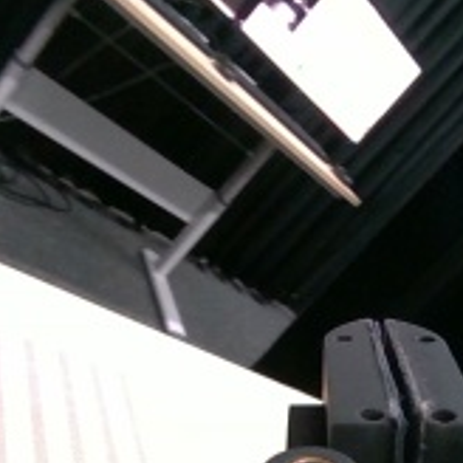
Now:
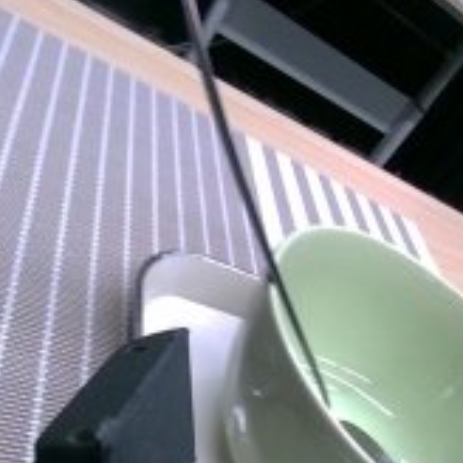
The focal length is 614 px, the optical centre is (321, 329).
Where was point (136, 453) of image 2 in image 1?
on the gripper
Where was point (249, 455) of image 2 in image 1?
out of view
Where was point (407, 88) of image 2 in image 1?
[210, 180]
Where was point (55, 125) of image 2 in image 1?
out of view
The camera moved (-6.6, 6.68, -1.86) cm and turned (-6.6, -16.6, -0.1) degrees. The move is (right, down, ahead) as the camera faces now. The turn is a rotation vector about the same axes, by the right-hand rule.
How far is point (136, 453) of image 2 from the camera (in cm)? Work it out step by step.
In image 1: it moves with the camera, so can't triangulate
Depth by eye ≈ 7.4 cm
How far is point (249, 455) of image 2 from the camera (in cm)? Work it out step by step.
In image 1: out of view, so can't triangulate
Depth by eye ≈ 17.0 cm
